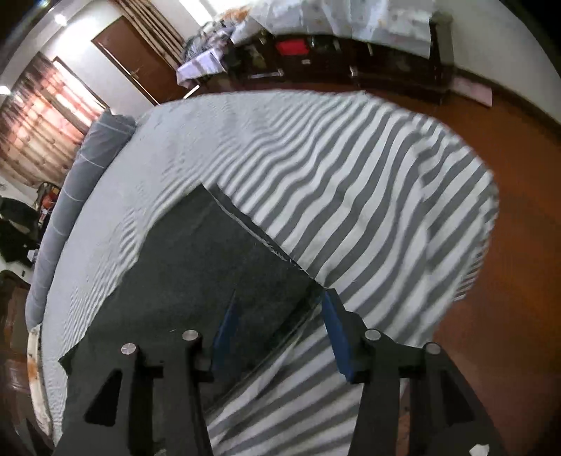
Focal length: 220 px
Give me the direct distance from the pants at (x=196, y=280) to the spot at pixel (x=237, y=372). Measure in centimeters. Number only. 8.0
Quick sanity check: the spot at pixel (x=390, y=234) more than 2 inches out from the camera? yes
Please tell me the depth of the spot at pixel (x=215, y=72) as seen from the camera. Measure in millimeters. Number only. 1401
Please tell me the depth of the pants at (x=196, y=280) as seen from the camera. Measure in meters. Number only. 0.164
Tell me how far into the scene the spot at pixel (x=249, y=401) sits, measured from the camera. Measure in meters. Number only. 0.106
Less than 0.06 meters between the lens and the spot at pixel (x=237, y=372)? no
